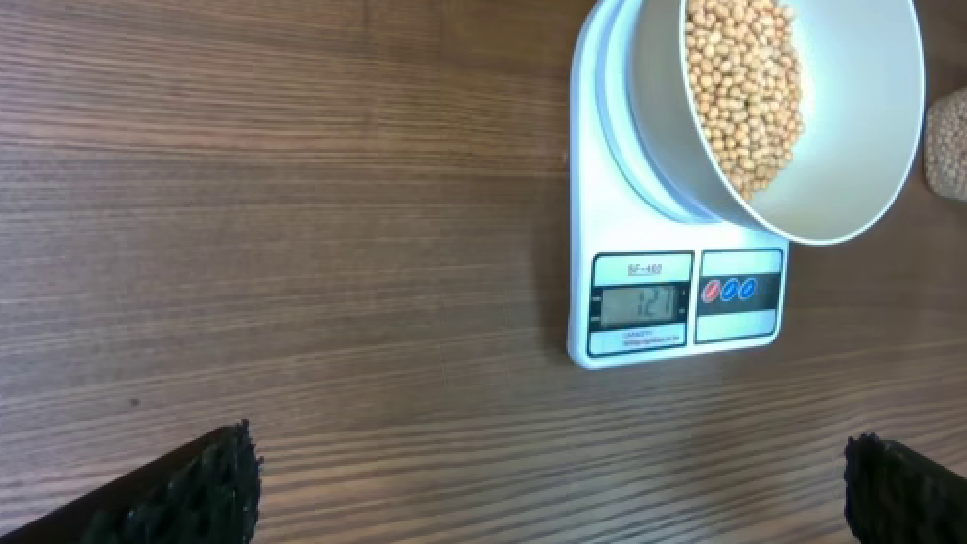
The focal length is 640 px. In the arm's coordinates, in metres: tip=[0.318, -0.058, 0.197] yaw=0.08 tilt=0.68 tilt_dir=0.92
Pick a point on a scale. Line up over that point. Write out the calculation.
Scale: at (676, 274)
Spot straight below the gripper: (337, 326)
Error right in the image ≈ 0.175 m
Error up in the image ≈ 0.022 m
Image right, in the arm's axes = (cos(yaw), sin(yaw)) = (cos(0.08), sin(0.08)) = (0.997, 0.080)
Image up, in the arm's axes = (-sin(yaw), cos(yaw)) = (-0.080, 0.997)
Move = error right × image right + error up × image up = 0.175 × (0.997, 0.080) + 0.022 × (-0.080, 0.997) = (0.173, 0.036) m
Goal = tip + move = (0.318, -0.058) + (0.173, 0.036) = (0.491, -0.022) m
Distance to move = √(0.173² + 0.036²) = 0.177 m
Lined up before moving (within 0.02 m)? 0.177 ≥ 0.02, so no
